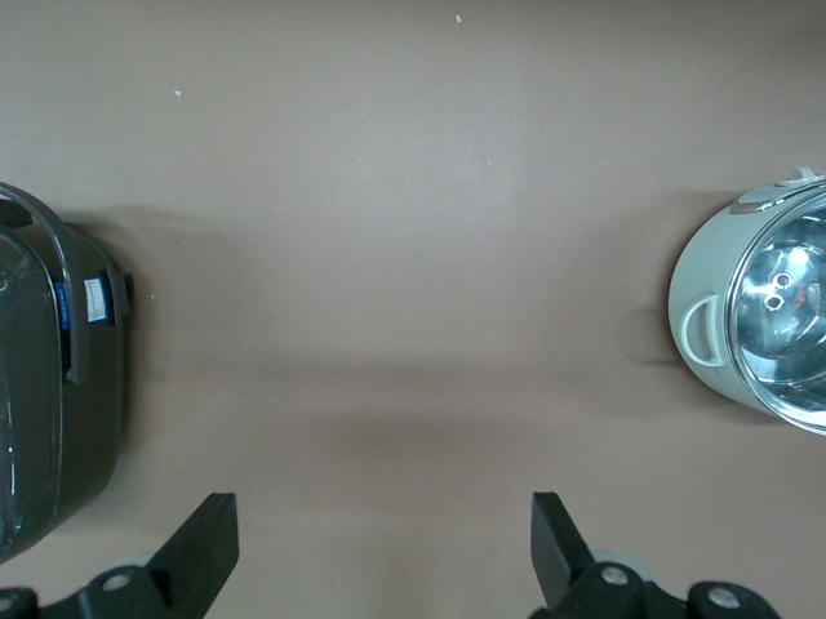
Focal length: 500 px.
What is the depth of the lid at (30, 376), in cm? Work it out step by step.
True span ≈ 28.8 cm
Opposite edges: (30, 250), (30, 544)
Span in pixels = 544 - 250 = 294 px
Distance = focal length · true span / span in pixels = 500 · 28.8 / 294 = 49.0 cm
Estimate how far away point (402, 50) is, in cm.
57.2
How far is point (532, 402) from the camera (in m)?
0.621
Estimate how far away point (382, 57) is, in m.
0.573
